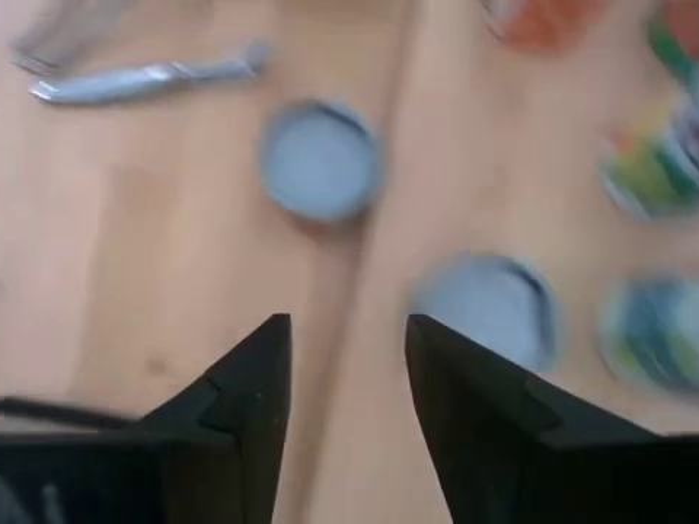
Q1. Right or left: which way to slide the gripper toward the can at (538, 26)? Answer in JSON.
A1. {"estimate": "right"}

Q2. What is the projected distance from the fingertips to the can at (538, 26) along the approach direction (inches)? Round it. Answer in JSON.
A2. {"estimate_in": 7}

